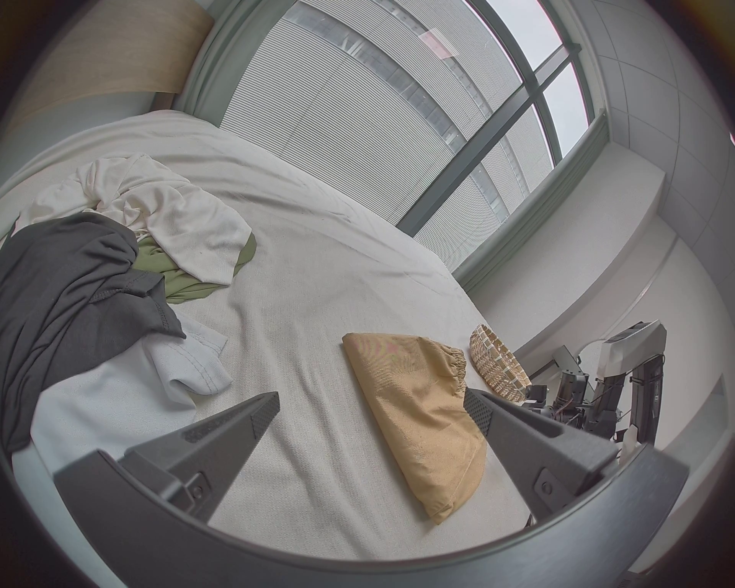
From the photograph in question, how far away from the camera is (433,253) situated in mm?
1498

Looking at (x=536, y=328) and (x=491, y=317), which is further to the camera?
(x=491, y=317)

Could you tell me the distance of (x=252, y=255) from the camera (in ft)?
0.908

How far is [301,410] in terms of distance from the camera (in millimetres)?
179

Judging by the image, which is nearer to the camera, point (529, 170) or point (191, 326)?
point (191, 326)

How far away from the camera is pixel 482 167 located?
1.143 m

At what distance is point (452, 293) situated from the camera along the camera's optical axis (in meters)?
0.950

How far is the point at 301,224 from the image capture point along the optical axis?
0.435 metres

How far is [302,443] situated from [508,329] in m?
2.050

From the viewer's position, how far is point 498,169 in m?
1.170

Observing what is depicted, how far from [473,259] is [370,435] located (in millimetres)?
1802

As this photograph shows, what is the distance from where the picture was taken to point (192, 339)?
0.437ft

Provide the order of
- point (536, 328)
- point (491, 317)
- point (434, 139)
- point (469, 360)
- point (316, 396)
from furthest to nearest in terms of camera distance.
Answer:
point (491, 317), point (536, 328), point (434, 139), point (469, 360), point (316, 396)

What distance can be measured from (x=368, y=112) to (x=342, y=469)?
4.460ft

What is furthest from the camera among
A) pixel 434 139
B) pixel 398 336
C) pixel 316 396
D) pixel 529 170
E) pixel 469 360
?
pixel 529 170

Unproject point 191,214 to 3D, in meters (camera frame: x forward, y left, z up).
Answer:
(0.193, 0.226, 0.103)

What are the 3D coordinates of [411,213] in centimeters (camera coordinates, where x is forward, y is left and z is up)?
(138.1, -32.9, 59.5)

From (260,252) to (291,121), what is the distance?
3.197 ft

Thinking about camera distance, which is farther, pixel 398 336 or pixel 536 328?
pixel 536 328

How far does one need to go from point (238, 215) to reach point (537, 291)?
7.100 ft

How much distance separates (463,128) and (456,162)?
252 millimetres

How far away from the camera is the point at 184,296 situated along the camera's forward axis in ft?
0.547

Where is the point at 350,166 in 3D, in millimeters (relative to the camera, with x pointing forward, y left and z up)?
(1042, 97, 752)
